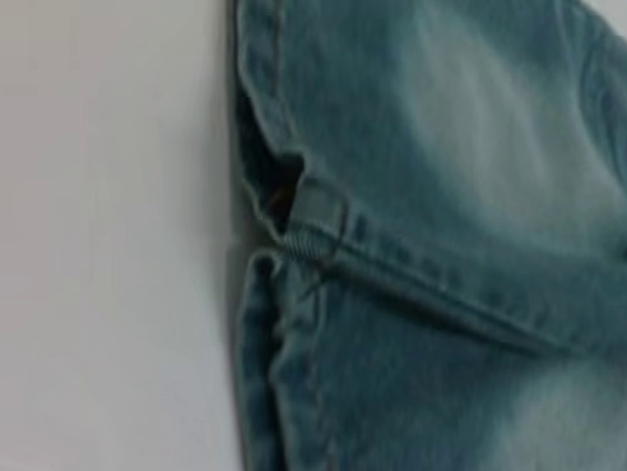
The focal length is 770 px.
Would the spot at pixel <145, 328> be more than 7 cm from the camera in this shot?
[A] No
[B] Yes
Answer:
[B] Yes
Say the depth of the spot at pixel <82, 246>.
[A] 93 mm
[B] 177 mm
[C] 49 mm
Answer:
[B] 177 mm
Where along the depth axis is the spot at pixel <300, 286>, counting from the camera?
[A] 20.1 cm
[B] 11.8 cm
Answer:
[A] 20.1 cm
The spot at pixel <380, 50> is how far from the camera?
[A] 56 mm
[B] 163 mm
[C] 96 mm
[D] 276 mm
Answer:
[D] 276 mm
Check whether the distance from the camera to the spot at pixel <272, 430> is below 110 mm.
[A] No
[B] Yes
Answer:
[A] No
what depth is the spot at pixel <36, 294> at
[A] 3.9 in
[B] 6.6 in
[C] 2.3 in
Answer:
[B] 6.6 in
